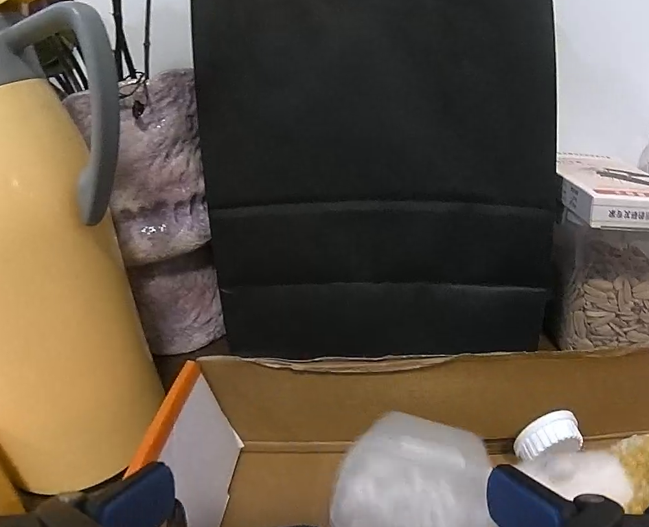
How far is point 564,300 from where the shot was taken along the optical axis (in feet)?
1.12

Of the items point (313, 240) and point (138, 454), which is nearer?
point (138, 454)

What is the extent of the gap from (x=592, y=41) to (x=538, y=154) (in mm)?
179

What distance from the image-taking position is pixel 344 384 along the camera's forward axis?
0.840ft

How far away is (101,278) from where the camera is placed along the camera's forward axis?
0.864ft

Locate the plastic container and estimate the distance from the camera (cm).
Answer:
(409, 509), 16.8 cm

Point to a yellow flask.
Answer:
(8, 276)

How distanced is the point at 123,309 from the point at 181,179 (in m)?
0.12

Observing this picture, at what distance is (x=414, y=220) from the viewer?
338 millimetres

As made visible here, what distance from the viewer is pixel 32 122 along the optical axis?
0.22m

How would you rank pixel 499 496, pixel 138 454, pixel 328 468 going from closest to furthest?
pixel 499 496 < pixel 138 454 < pixel 328 468

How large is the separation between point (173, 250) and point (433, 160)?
0.20 meters

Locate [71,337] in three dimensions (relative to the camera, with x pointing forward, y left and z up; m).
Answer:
(0.244, 0.143, -0.037)

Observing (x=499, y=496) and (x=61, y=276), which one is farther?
(x=61, y=276)

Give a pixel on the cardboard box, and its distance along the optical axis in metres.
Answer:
(461, 399), 0.254 metres

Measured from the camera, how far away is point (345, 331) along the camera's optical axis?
0.37 meters

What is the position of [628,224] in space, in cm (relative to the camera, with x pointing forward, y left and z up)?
(26.0, -19.0, 3.3)

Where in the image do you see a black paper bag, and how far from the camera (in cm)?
[374, 146], 32.7 cm

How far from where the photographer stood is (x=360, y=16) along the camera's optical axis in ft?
0.98

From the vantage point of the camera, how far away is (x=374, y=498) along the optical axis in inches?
6.90

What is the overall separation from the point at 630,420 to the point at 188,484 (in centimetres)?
26.9
